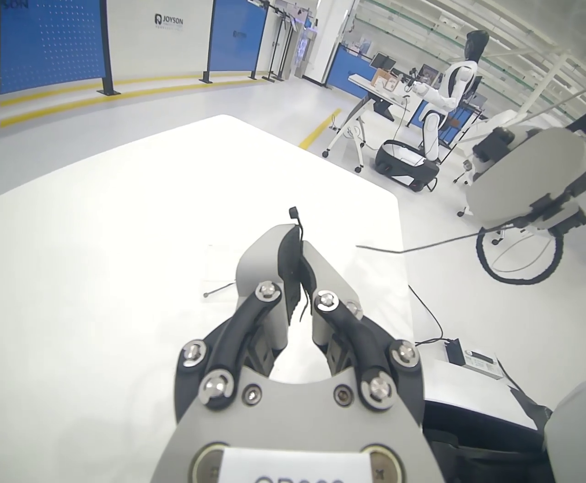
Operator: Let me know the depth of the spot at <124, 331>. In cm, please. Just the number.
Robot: 20.5
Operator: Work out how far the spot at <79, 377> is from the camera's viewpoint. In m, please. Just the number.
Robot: 0.170
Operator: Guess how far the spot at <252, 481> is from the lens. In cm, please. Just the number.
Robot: 4.6
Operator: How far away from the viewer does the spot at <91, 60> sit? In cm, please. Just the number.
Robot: 155.4
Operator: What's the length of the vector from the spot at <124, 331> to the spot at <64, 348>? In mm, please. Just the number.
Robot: 47
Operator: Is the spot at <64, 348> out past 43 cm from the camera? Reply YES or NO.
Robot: NO
